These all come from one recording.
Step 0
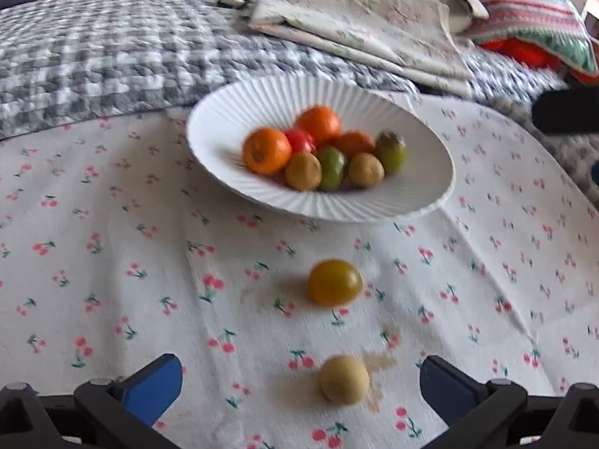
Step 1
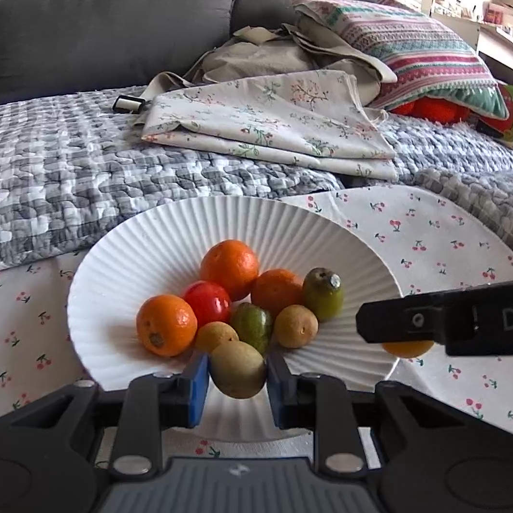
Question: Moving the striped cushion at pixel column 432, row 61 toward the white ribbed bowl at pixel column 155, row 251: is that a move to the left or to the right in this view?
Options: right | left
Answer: left

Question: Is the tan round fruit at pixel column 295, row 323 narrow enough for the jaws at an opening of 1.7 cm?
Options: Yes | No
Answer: No

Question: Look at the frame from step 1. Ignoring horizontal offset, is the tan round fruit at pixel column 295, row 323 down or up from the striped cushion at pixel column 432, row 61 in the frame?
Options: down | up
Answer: down

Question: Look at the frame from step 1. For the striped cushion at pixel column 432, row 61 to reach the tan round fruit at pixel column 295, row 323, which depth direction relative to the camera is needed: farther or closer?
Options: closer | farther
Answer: closer

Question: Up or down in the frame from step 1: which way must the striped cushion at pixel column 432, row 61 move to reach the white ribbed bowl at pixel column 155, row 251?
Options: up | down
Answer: down

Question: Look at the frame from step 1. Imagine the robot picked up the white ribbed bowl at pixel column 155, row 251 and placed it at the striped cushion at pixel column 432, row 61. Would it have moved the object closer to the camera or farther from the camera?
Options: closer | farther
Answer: farther

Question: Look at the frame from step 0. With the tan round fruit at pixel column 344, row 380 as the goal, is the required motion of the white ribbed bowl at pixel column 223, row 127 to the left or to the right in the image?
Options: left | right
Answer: right

